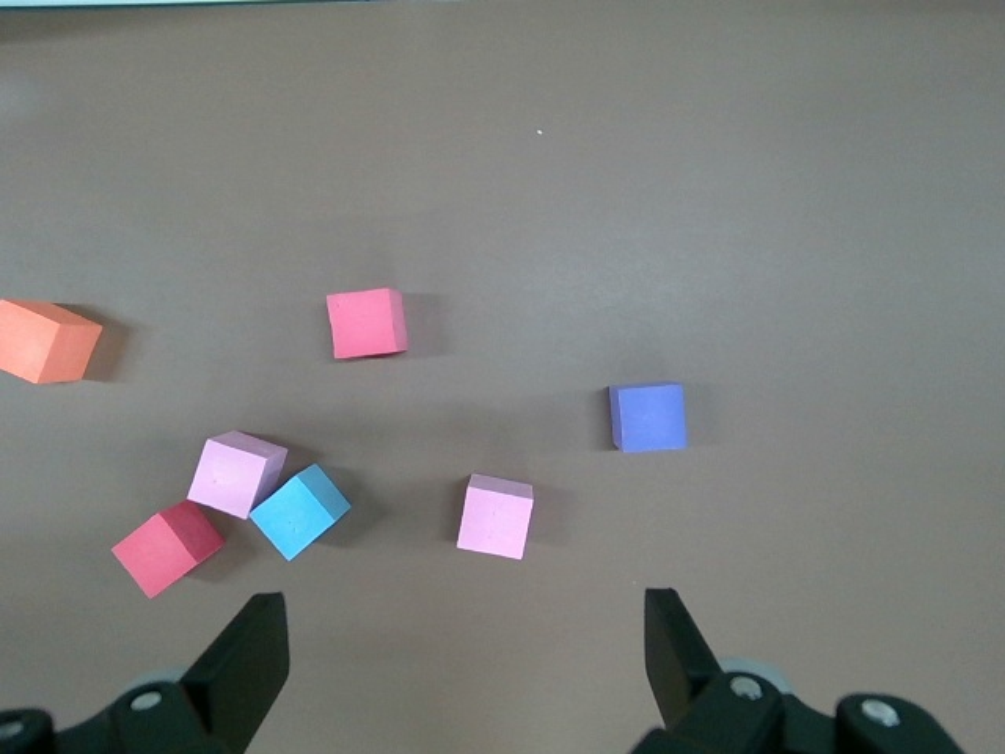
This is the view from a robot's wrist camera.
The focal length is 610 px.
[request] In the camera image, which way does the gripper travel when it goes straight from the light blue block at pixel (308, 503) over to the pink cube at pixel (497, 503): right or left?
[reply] Right.
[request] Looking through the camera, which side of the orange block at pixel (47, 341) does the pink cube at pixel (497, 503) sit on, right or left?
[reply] Right.
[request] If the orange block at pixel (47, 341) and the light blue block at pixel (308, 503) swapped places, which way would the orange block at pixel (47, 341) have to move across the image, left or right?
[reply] Right.
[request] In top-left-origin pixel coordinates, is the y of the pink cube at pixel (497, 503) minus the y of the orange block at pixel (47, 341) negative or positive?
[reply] Positive.
